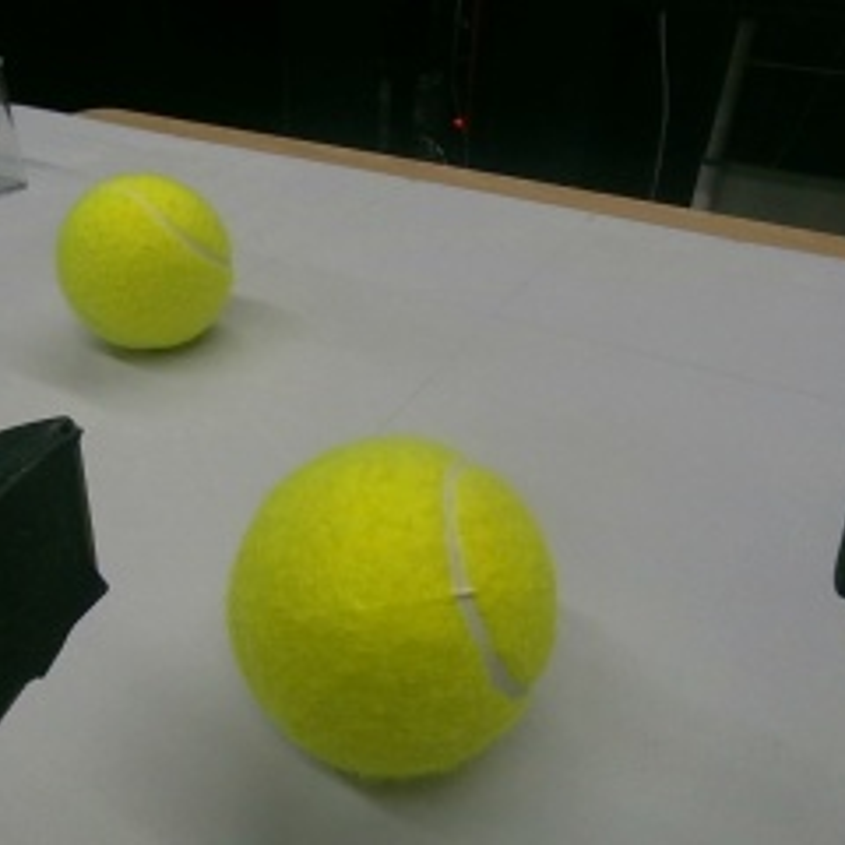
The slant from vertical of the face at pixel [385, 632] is 41°.
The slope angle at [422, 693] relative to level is 71°.
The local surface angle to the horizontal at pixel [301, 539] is 34°.
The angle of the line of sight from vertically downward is 55°.
